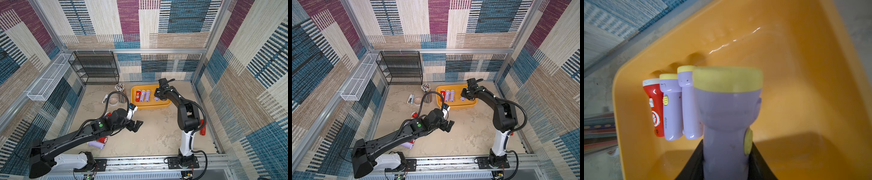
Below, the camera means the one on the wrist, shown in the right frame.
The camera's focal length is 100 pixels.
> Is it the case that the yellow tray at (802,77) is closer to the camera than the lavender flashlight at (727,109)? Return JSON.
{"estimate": false}
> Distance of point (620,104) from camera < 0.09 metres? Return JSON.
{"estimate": false}
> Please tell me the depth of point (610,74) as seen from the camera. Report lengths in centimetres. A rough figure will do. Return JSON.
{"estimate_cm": 35}
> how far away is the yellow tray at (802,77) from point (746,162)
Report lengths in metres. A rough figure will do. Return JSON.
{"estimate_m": 0.14}
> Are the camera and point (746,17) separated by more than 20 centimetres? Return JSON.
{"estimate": false}
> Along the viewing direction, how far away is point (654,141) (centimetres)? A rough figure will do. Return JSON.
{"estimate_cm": 24}
